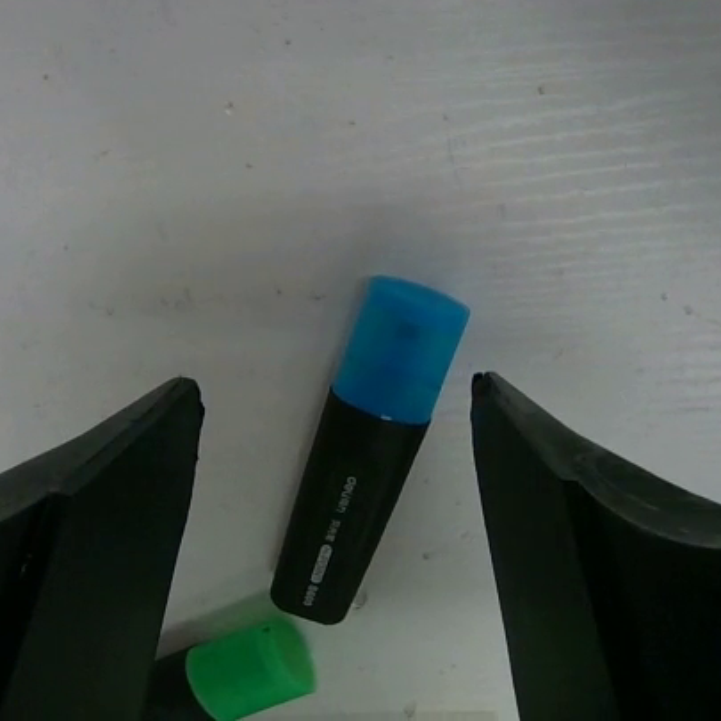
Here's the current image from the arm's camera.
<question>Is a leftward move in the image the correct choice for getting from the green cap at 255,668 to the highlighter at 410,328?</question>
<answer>No</answer>
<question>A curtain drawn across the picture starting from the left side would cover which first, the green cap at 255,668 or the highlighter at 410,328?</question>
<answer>The green cap</answer>
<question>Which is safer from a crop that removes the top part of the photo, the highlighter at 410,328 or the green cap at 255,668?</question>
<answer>The green cap</answer>
